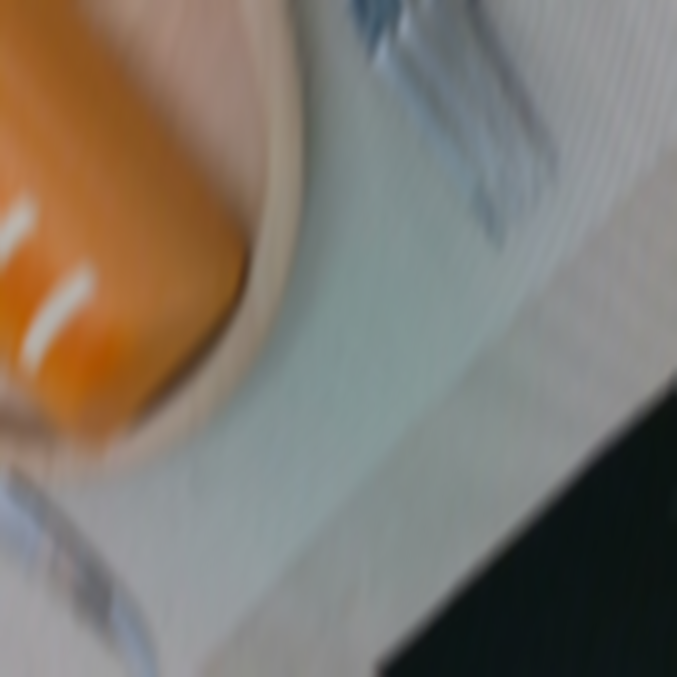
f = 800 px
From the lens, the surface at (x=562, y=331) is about 0.223 m away.
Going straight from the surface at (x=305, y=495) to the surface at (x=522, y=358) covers 0.074 m.
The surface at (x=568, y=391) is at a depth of 0.229 m.
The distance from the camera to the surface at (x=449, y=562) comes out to 0.254 m.
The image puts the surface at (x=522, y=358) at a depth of 0.226 m.
